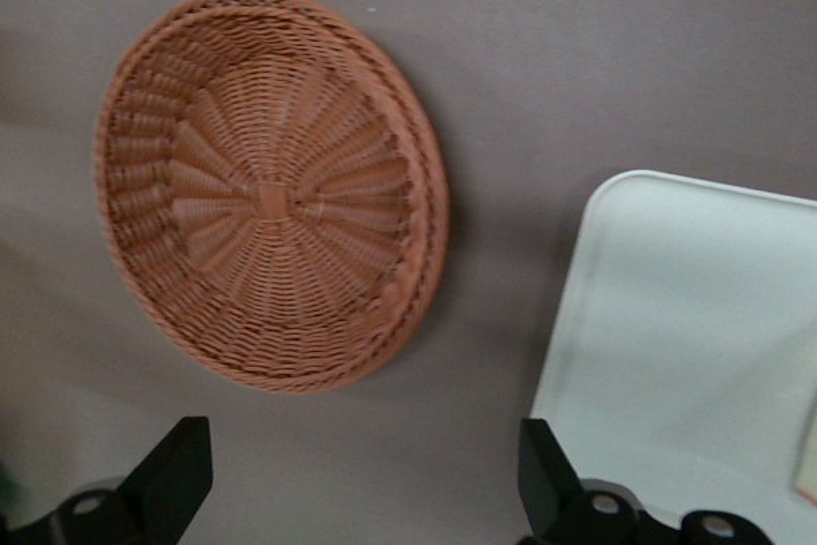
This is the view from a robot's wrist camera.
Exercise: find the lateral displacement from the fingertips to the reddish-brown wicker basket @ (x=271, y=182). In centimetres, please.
9.5 cm to the left

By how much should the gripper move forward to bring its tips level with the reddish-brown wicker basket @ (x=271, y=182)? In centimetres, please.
26.8 cm

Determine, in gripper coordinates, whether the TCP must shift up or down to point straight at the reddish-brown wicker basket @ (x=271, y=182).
up

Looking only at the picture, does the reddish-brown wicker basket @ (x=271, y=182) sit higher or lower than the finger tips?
higher

